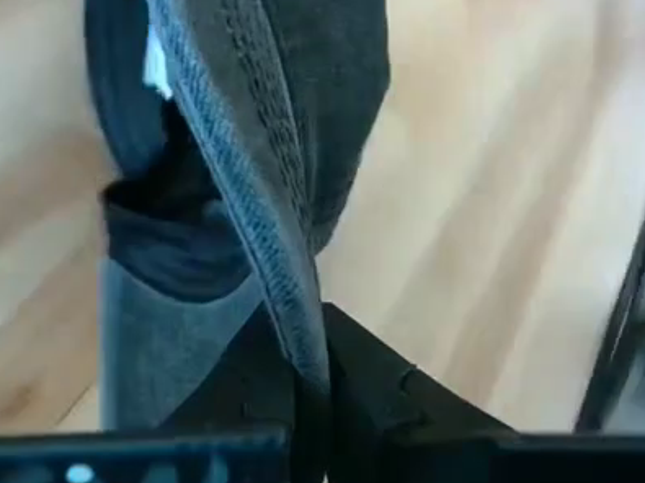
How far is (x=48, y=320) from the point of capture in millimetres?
194

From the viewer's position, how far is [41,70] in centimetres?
20.6

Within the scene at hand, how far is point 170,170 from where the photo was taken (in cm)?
22.1

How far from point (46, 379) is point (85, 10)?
0.159 meters

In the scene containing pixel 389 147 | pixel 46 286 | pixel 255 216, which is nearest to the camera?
pixel 255 216

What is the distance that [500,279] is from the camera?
1.140 ft

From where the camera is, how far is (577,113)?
1.409 ft

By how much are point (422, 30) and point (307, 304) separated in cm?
31.0

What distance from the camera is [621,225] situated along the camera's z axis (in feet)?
1.436

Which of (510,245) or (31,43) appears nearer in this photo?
(31,43)

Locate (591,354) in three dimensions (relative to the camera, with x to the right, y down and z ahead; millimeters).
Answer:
(183, 78, 388)

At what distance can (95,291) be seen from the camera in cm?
20.6

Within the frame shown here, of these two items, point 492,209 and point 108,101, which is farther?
point 492,209

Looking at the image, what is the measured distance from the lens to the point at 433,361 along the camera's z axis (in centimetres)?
30.3

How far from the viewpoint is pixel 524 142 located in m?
0.387

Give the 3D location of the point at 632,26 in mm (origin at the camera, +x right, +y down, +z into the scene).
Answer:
(274, -192, 502)

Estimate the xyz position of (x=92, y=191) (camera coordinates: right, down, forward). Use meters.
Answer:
(-0.097, -0.021, 0.211)

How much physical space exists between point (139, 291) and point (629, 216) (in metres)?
0.396

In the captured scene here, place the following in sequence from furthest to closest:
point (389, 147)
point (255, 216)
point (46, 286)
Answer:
point (389, 147) → point (46, 286) → point (255, 216)

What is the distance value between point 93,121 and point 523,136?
293 millimetres

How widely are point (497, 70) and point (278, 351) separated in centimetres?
35.8

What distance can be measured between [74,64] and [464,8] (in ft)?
0.900

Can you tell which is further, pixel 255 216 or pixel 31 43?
pixel 31 43
